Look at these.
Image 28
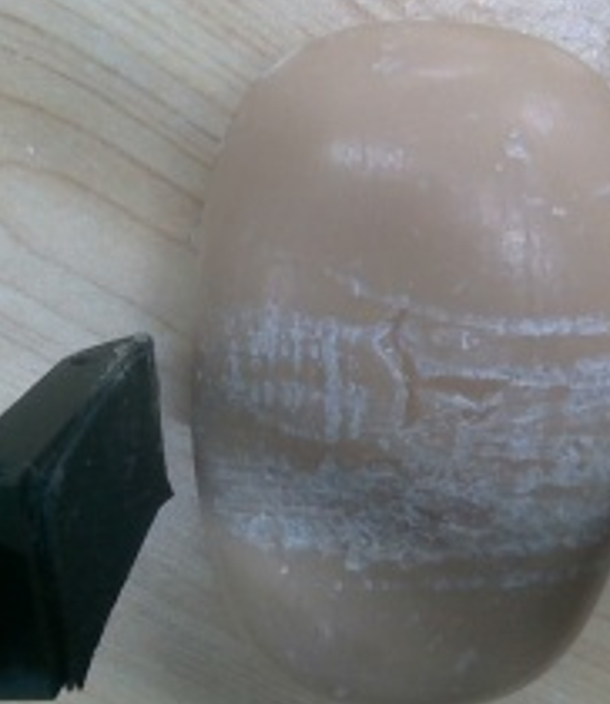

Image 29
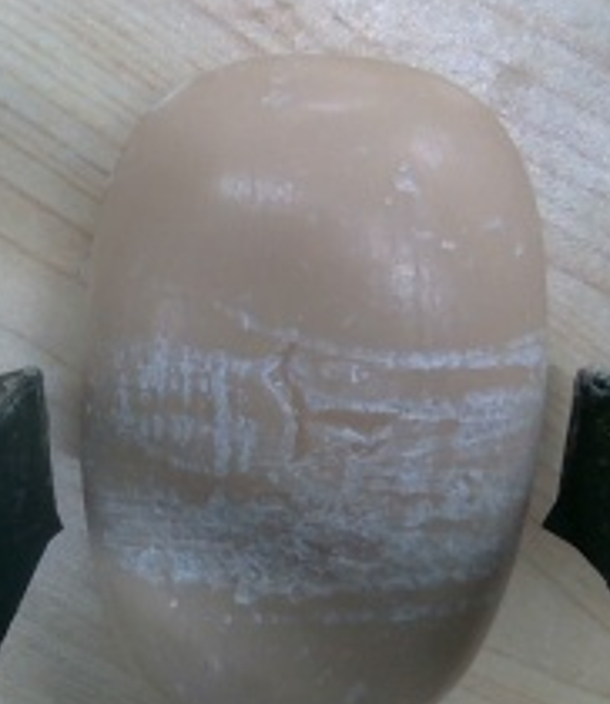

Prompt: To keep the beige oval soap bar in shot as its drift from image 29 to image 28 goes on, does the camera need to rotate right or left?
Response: Right.

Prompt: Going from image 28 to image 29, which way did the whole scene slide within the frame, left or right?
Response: Left.

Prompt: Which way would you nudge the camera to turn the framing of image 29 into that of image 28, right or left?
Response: Left.

